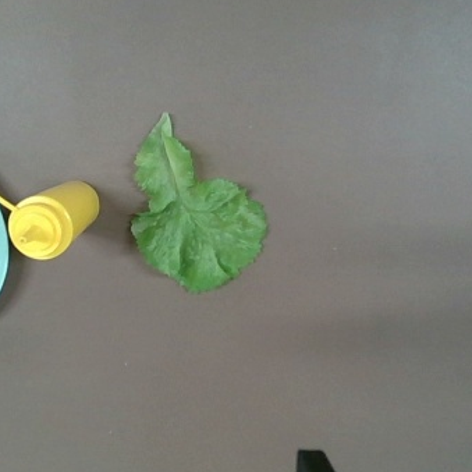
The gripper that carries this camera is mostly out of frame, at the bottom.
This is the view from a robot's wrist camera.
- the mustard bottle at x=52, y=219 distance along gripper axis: 23 cm
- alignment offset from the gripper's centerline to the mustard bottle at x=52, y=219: 8 cm to the left and 7 cm up
